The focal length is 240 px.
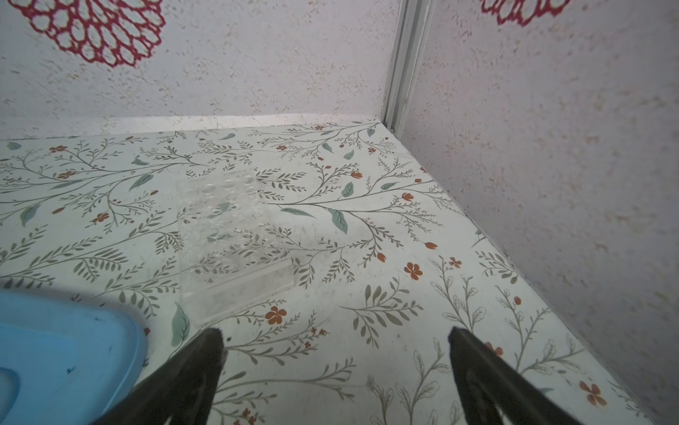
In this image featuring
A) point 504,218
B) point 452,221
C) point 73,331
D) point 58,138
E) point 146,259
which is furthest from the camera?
point 58,138

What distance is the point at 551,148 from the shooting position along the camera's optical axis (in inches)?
9.78

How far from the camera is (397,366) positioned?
0.547 feet

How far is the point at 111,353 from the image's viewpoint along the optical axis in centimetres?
15.1

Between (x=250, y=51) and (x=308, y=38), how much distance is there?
0.325 ft

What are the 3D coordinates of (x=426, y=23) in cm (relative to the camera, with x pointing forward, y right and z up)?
(39.3, 14.9, 28.3)

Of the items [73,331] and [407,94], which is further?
[407,94]

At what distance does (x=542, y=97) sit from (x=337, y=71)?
0.318 meters

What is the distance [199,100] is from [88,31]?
143 mm

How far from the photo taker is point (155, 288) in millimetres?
195

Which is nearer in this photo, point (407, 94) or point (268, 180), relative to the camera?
point (268, 180)

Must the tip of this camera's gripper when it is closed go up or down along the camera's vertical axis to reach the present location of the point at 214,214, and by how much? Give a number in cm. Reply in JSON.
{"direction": "up", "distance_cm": 4.2}

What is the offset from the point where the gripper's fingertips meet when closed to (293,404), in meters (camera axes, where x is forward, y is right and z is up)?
(0.052, -0.026, -0.064)

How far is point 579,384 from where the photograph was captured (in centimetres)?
16.6

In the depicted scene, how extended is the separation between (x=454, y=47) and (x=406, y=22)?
105 mm

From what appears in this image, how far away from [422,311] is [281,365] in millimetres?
115

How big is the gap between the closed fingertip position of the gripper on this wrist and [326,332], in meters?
0.093

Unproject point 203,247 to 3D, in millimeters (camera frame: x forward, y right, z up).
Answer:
(227, -127, -36)

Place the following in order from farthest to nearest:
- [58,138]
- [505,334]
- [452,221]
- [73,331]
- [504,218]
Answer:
1. [58,138]
2. [504,218]
3. [452,221]
4. [505,334]
5. [73,331]

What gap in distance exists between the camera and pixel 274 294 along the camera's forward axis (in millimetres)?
198

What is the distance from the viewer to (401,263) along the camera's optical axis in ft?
0.754

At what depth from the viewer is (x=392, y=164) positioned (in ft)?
1.171

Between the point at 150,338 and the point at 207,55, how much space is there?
0.382m

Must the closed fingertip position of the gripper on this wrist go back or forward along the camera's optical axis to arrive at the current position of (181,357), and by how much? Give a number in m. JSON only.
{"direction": "back", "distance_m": 0.020}

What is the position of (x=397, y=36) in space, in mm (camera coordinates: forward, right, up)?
(428, 109, 286)

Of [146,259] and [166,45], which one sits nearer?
[146,259]

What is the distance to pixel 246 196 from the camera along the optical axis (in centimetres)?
28.3
